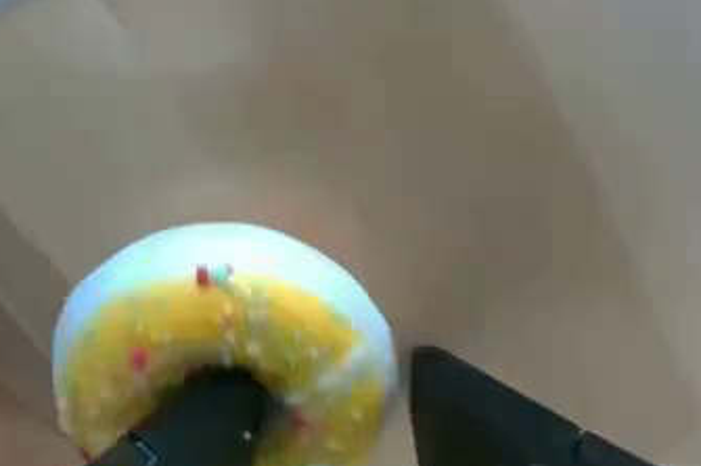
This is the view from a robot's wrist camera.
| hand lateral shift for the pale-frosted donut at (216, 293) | 0.02 metres left |
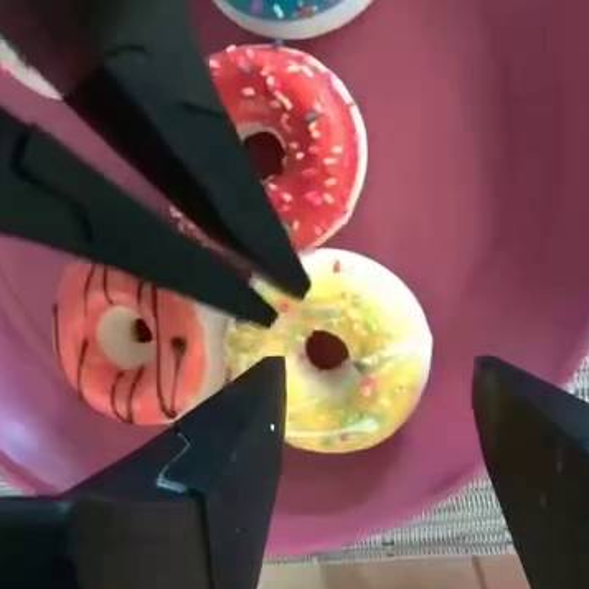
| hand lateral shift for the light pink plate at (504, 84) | 0.03 metres right |
